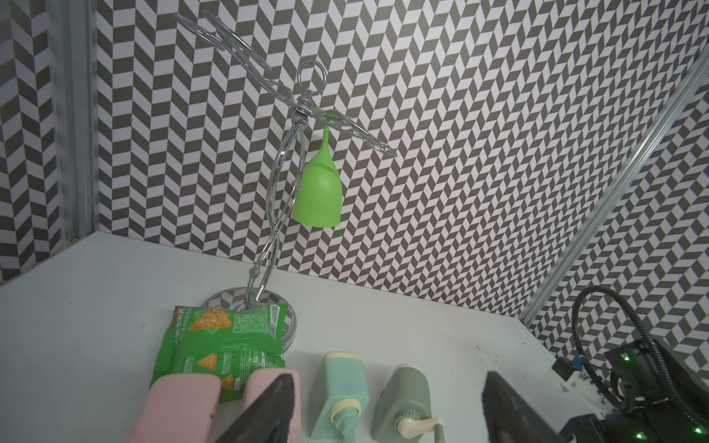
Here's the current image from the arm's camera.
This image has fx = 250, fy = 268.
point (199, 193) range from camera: 47.7 cm.
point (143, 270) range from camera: 42.5 cm.
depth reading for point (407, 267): 68.0 cm.
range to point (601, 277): 73.7 cm.
